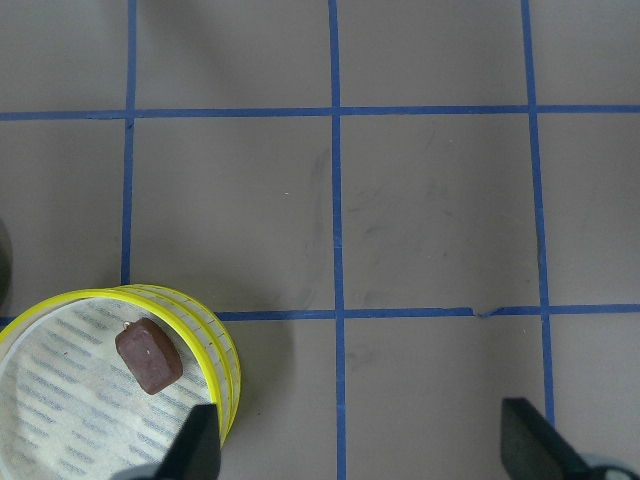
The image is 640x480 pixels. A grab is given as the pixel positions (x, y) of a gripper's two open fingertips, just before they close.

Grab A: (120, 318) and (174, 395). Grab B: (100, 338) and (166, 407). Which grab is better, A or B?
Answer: A

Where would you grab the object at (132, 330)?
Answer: [[114, 323], [183, 389]]

